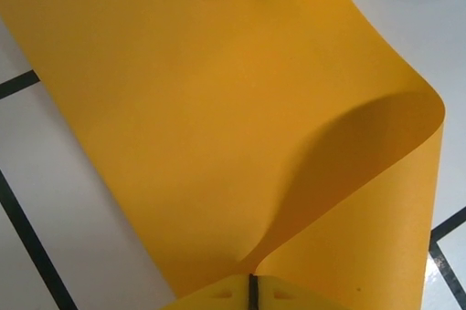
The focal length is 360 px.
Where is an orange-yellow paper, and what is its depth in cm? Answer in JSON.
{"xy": [259, 133], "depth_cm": 10.8}
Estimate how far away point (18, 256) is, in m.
0.095
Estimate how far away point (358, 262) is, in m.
0.100
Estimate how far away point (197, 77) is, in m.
0.106
